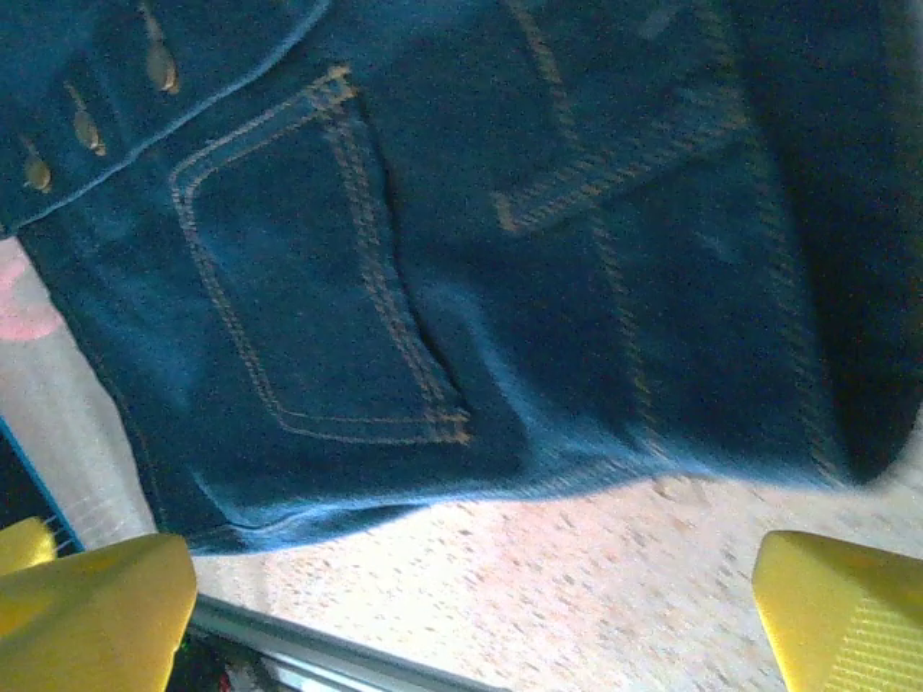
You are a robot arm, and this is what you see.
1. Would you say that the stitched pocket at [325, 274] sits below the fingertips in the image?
No.
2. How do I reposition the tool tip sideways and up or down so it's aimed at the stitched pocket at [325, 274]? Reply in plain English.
Before approaching the stitched pocket at [325, 274], the arm must first move 5.3 centimeters to the left and 0.5 centimeters up.
